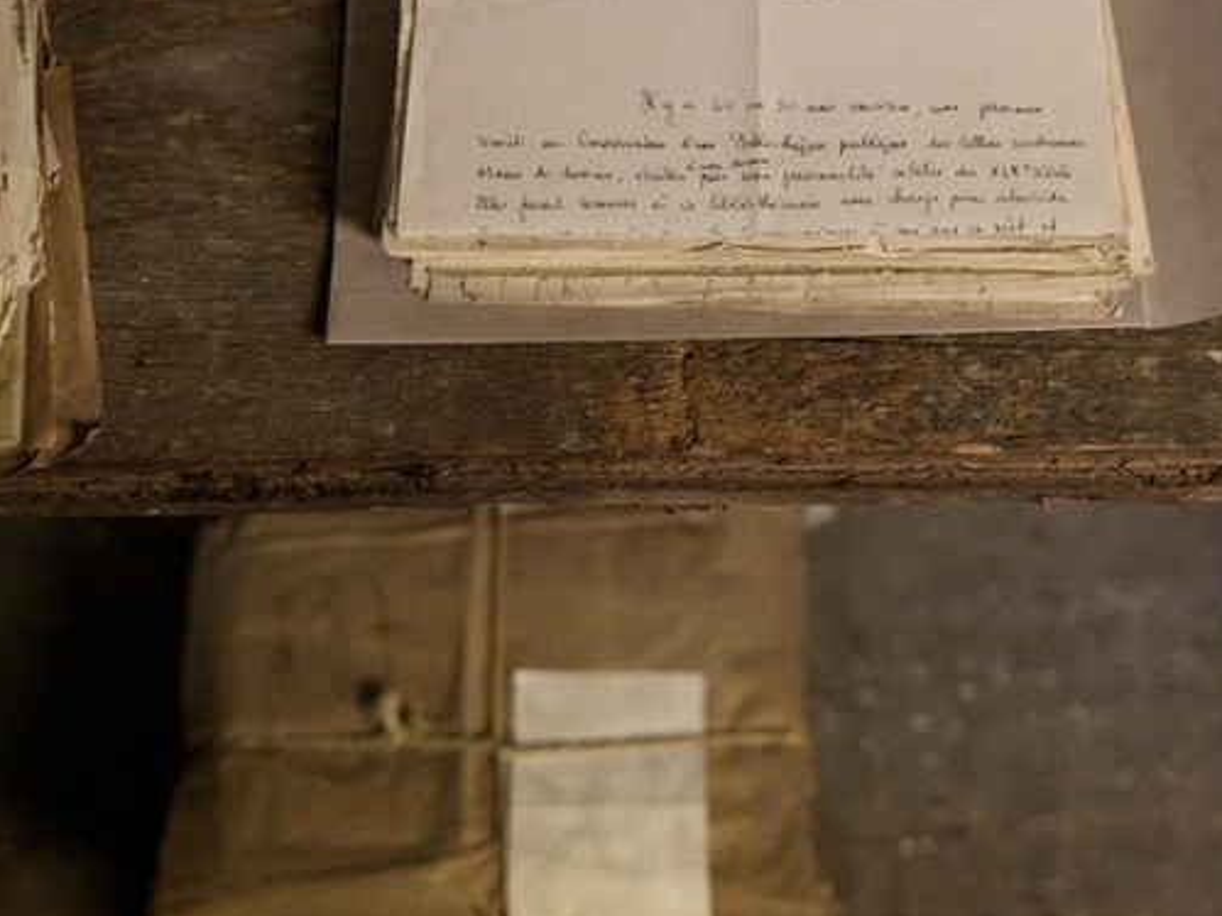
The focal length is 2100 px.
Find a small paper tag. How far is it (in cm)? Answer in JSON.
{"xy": [608, 819], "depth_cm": 77.4}
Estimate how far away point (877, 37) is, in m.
0.585
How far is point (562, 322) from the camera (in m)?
0.576
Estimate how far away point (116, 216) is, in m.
0.594
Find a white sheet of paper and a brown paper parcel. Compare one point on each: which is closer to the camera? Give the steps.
White sheet of paper: at (1174, 96), depth ≈ 60.5 cm
Brown paper parcel: at (424, 760), depth ≈ 78.7 cm
Depths: 60.5 < 78.7
Closer to the camera: white sheet of paper
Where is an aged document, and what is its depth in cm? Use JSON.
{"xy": [767, 99], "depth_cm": 57.6}
